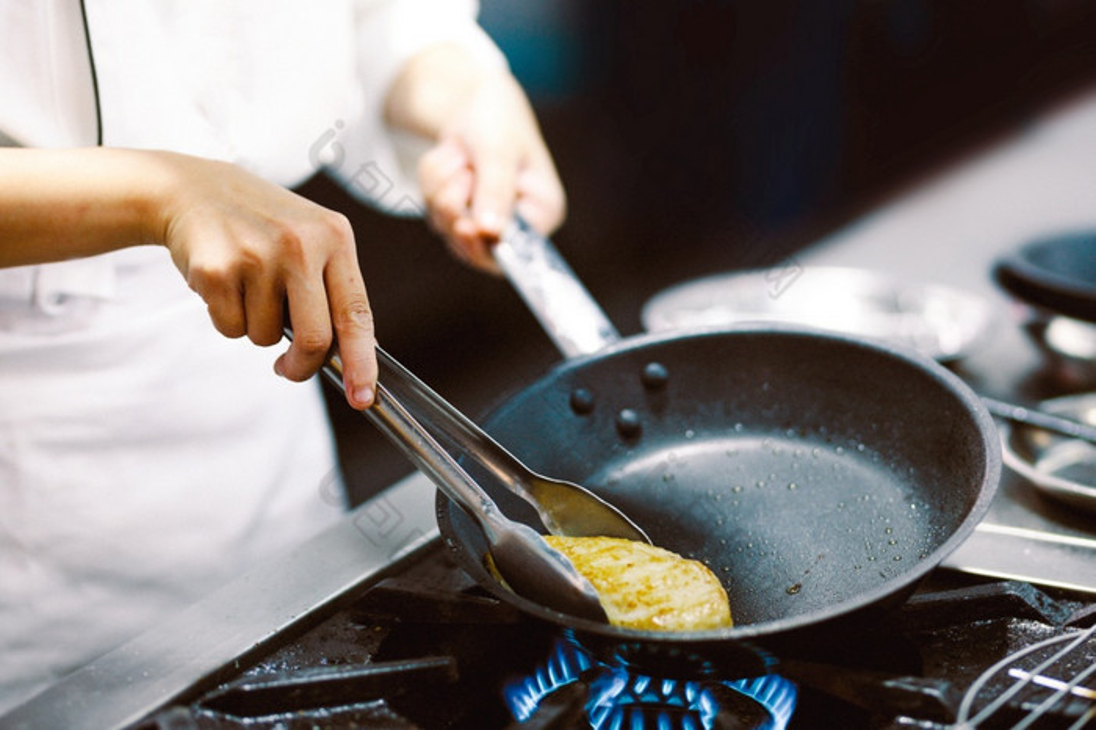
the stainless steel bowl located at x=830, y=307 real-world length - 25 centimeters
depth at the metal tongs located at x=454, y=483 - 62 centimeters
